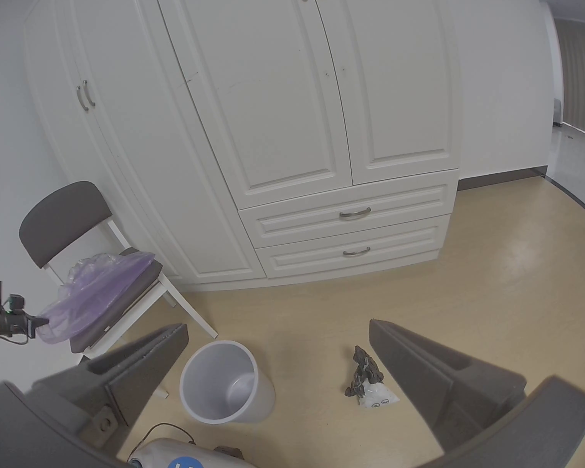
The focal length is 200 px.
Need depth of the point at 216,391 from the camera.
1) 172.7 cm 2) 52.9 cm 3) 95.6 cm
2
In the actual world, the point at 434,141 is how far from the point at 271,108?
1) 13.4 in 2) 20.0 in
2
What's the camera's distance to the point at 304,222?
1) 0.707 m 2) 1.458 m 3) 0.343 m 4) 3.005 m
1
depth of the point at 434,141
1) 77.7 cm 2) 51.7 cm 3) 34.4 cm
2
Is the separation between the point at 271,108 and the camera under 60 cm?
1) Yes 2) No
1
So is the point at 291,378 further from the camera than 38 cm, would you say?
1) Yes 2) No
1
